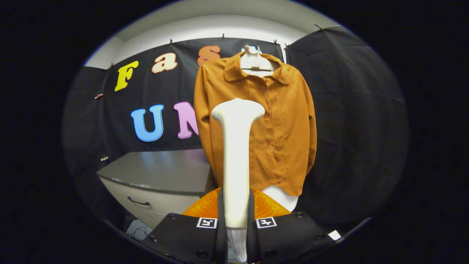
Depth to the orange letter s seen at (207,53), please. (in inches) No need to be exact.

Somewhere near 30 inches.

